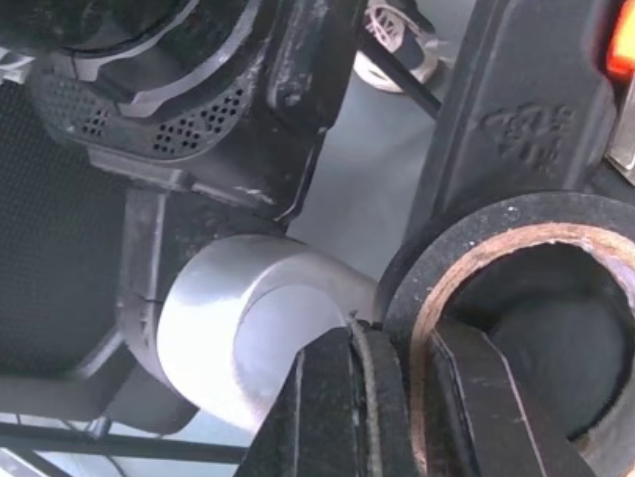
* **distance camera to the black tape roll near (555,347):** 0.098 m
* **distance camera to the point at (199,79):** 0.233 m
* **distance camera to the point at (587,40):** 0.111 m
